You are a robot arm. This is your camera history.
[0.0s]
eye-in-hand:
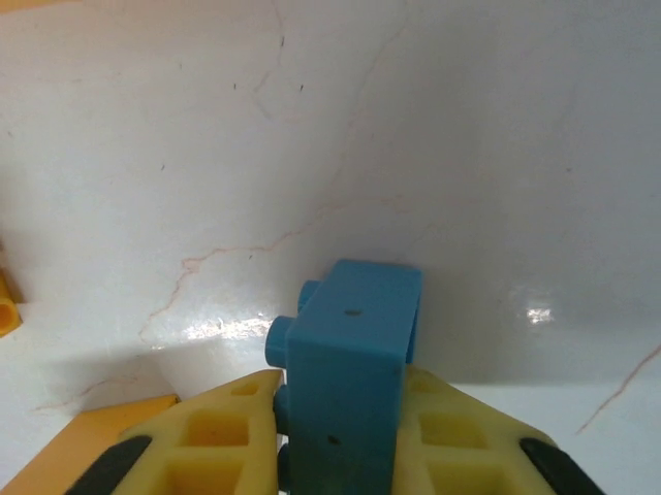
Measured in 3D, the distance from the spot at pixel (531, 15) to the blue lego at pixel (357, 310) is 59mm.
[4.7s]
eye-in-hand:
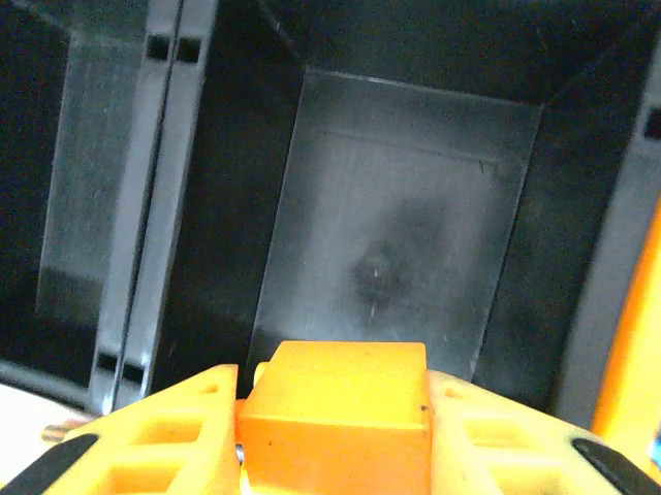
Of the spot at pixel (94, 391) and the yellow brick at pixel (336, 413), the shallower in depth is the yellow brick at pixel (336, 413).
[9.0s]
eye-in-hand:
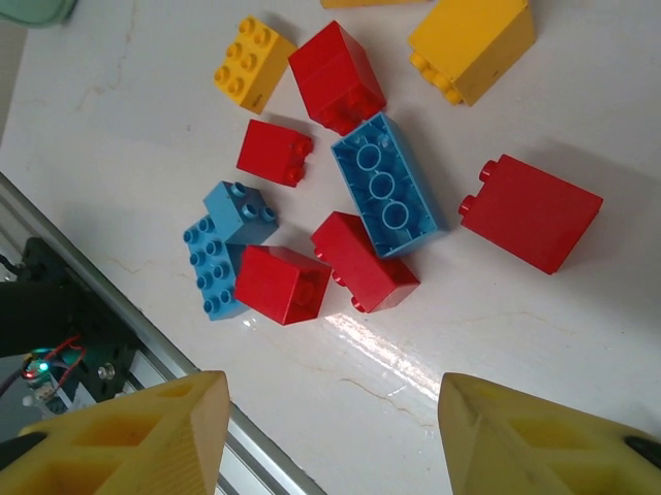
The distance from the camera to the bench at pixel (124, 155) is 343mm.
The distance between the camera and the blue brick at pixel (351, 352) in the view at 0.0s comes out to 62mm.
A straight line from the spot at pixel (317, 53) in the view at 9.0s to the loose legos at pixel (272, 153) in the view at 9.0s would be 61mm long.
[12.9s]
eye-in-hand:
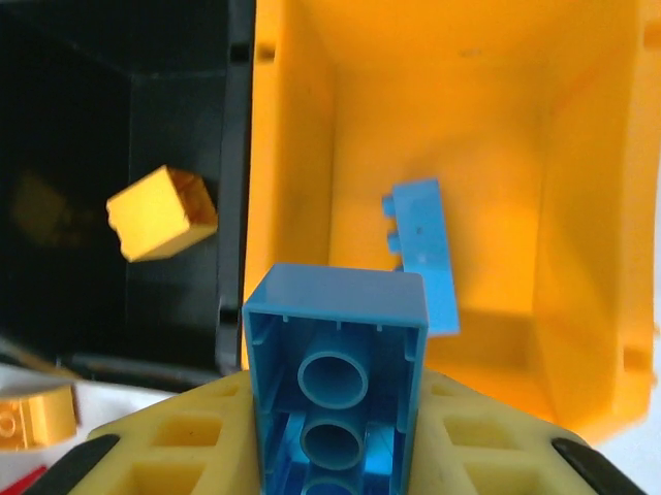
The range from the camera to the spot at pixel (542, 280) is 174mm.
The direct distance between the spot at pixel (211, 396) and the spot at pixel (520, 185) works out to 163mm.
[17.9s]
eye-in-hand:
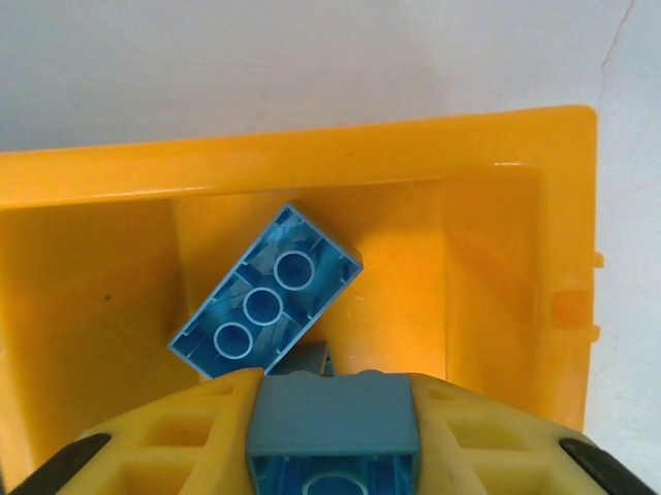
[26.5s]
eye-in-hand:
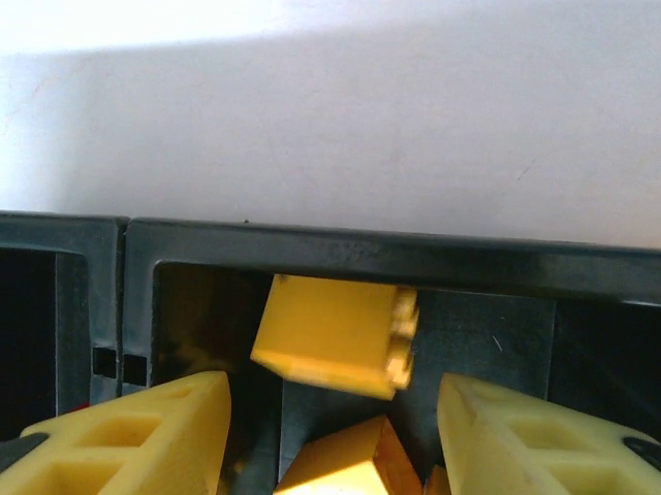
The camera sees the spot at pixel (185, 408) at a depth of 72mm.
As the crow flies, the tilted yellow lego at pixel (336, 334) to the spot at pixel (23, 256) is 158mm.
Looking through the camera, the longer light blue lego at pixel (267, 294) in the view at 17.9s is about 124mm away.
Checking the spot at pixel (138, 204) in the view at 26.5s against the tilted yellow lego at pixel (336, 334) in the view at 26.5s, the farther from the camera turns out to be the spot at pixel (138, 204) in the view at 26.5s.
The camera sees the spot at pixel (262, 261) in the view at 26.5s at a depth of 82mm.
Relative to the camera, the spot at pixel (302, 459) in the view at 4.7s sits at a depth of 73mm.
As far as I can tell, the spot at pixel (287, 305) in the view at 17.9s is 124mm from the camera.
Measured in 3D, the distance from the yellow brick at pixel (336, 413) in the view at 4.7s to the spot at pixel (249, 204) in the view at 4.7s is 97mm.
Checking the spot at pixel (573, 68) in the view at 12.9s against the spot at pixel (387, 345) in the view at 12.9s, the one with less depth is the spot at pixel (387, 345) in the view at 12.9s.
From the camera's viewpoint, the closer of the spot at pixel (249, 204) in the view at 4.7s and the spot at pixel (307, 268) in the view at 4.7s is the spot at pixel (249, 204) in the view at 4.7s.
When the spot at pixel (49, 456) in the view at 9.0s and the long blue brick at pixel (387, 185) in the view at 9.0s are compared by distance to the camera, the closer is the spot at pixel (49, 456) in the view at 9.0s.
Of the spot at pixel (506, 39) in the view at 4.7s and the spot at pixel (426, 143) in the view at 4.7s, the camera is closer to the spot at pixel (506, 39) in the view at 4.7s.
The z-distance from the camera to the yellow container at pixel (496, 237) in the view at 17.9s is 95mm.
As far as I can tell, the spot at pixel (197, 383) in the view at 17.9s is 153mm from the camera.
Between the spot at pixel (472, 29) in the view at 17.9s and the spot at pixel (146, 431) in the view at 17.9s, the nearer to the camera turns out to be the spot at pixel (146, 431) in the view at 17.9s.
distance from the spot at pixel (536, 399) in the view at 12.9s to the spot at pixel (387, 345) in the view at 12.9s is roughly 115mm
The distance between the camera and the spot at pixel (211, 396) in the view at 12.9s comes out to 77mm.
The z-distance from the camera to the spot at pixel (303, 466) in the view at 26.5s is 144mm.
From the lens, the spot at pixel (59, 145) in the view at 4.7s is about 201mm away.
